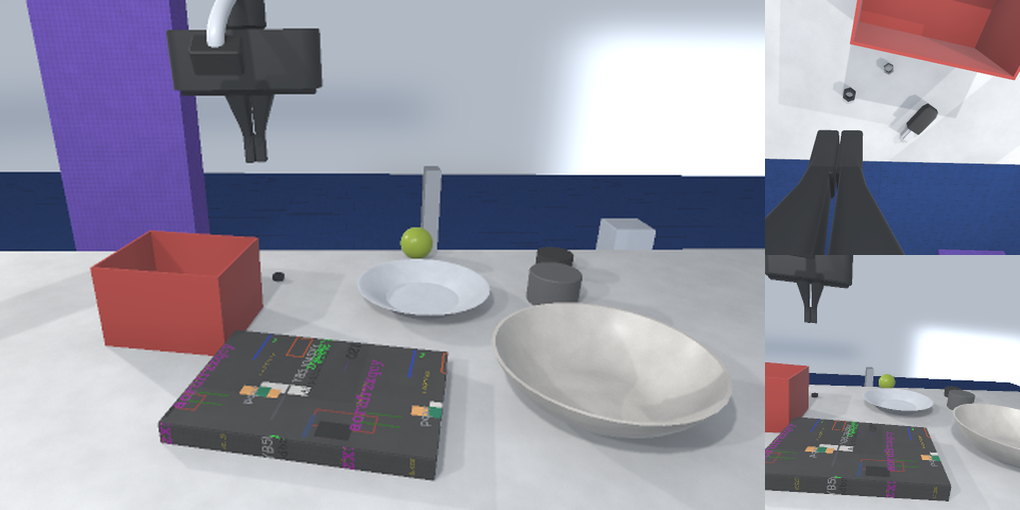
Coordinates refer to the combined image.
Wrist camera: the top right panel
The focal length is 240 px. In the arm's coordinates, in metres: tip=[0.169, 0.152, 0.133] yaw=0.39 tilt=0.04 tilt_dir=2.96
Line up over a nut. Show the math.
Nut: pixel (888, 71)
Going straight down, the gripper lands at: (857, 52)
Error right in the image ≈ 0.032 m
Error up in the image ≈ -0.019 m
Image right, in the arm's axes = (cos(yaw), sin(yaw)) = (cos(0.39), sin(0.39)) = (0.925, 0.380)
Image up, in the arm's axes = (-sin(yaw), cos(yaw)) = (-0.380, 0.925)
Move = error right × image right + error up × image up = 0.032 × (0.925, 0.380) + (-0.019) × (-0.380, 0.925) = (0.037, -0.005) m
Goal = tip + move = (0.169, 0.152) + (0.037, -0.005) = (0.206, 0.147) m
Length of the move = √(0.037² + (-0.005)²) = 0.037 m
Lined up before the move (within 0.02 m)? 0.037 ≥ 0.02, so no
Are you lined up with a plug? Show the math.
Plug: pixel (919, 122)
Going straight down, the gripper lands at: (857, 52)
Error right in the image ≈ 0.070 m
Error up in the image ≈ -0.073 m
Image right, in the arm's axes = (cos(yaw), sin(yaw)) = (cos(0.39), sin(0.39)) = (0.925, 0.380)
Image up, in the arm's axes = (-sin(yaw), cos(yaw)) = (-0.380, 0.925)
Move = error right × image right + error up × image up = 0.070 × (0.925, 0.380) + (-0.073) × (-0.380, 0.925) = (0.092, -0.041) m
Goal = tip + move = (0.169, 0.152) + (0.092, -0.041) = (0.261, 0.111) m
Length of the move = √(0.092² + (-0.041)²) = 0.101 m
Lined up (within 0.02 m)? 0.101 ≥ 0.02, so no
